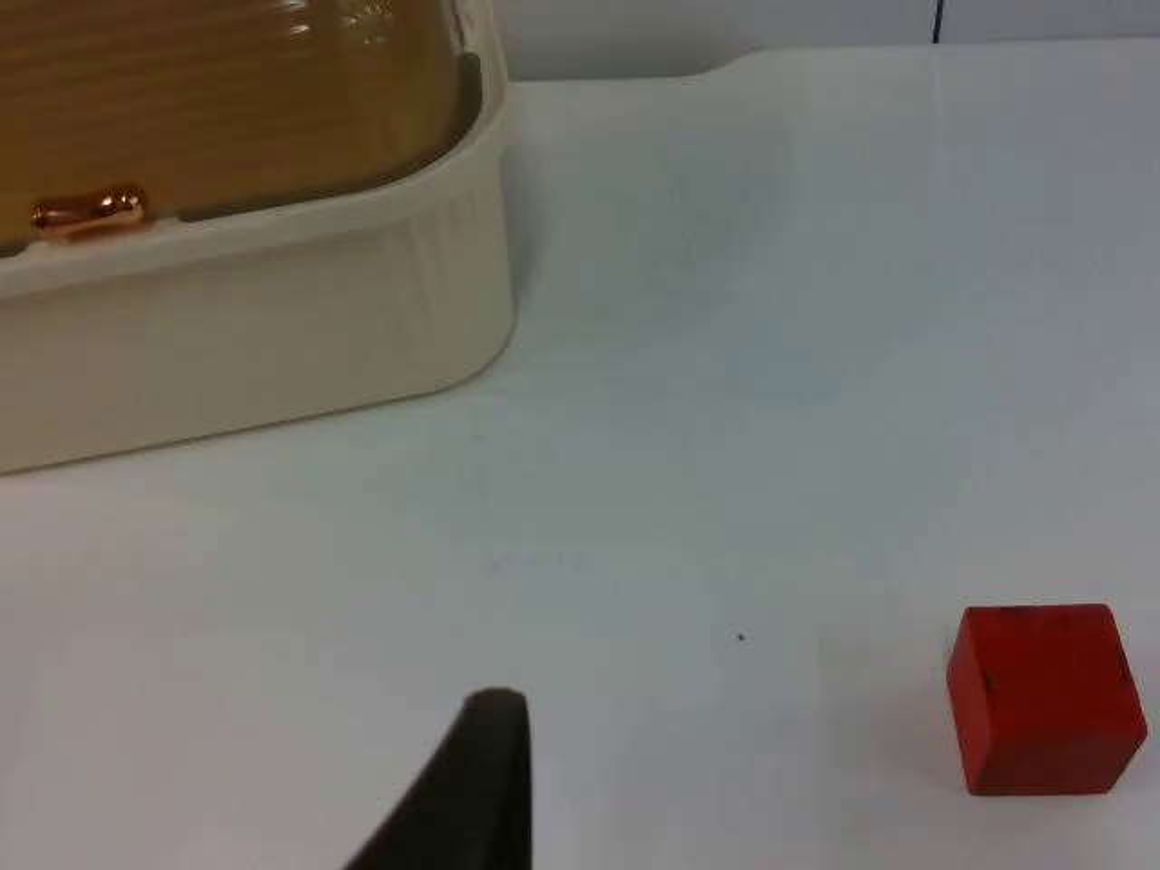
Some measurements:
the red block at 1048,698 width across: 65 millimetres
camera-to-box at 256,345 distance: 500 millimetres
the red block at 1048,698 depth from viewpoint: 367 millimetres
